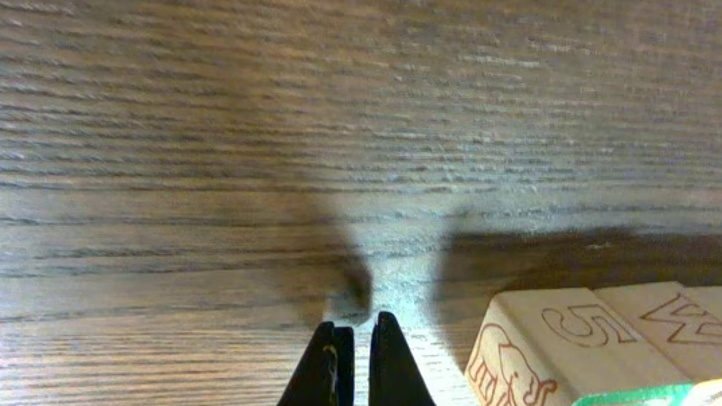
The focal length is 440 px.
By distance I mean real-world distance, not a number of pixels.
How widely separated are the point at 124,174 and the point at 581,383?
9.5 cm

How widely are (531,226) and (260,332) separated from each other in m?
0.067

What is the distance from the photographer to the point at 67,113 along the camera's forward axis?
66mm

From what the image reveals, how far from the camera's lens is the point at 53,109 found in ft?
0.215

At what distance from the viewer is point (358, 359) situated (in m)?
0.109

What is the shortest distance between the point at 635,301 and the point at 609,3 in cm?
7.6

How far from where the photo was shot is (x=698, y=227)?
0.391 ft

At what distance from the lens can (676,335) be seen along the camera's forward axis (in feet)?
0.350

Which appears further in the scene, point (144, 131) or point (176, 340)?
point (176, 340)

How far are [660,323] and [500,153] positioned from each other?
0.063 m

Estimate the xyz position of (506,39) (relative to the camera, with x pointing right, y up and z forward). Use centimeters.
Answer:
(2.6, 3.0, 8.0)

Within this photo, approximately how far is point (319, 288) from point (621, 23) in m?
0.080

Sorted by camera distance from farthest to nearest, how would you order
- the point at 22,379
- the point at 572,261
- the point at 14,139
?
the point at 572,261
the point at 22,379
the point at 14,139

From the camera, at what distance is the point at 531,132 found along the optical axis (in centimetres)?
9.1

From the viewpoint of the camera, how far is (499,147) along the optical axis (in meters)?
0.090

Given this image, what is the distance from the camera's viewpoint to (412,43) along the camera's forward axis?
76mm

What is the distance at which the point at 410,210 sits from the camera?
0.092 metres

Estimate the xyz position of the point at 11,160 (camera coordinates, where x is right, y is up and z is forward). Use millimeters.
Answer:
(-56, 7, 67)

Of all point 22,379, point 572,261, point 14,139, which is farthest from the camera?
point 572,261

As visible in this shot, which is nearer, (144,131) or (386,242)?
(144,131)

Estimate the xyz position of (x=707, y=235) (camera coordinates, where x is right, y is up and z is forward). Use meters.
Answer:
(0.095, -0.009, 0.122)

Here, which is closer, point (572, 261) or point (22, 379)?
point (22, 379)

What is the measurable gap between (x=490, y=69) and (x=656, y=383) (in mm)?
73
